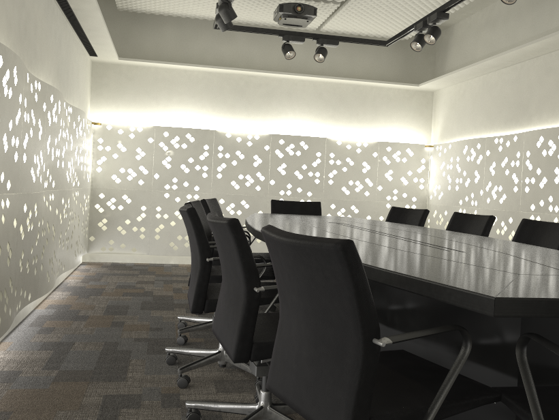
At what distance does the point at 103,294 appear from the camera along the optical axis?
450 centimetres

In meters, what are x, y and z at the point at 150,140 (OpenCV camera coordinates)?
(-1.33, -0.71, 6.23)

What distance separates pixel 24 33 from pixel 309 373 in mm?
2685

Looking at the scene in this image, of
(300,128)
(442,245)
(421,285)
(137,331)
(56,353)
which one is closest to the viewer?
(421,285)

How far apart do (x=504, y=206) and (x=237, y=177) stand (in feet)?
8.65

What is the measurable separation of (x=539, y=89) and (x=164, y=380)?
380 cm

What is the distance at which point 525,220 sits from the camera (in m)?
3.25

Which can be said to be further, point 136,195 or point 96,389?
point 136,195

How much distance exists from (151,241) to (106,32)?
2180 millimetres

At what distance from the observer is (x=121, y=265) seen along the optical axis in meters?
6.03

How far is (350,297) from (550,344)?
423 mm

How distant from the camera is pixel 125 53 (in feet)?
20.1

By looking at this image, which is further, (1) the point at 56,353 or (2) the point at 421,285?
(1) the point at 56,353

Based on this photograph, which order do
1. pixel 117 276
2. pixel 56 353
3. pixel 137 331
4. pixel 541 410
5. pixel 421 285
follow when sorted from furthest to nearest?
pixel 117 276, pixel 137 331, pixel 56 353, pixel 421 285, pixel 541 410

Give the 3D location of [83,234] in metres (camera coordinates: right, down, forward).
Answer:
(-1.84, 0.23, 5.70)

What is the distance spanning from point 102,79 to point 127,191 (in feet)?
3.85

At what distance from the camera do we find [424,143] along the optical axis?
6781 millimetres

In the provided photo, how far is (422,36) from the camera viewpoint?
13.9ft

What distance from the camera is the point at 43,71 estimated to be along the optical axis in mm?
3793

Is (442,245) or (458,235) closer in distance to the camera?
(442,245)

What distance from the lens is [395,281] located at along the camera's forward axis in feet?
5.07

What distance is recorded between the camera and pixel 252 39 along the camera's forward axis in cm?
637

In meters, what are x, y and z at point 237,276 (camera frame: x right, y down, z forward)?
(-0.13, 0.21, 1.92)
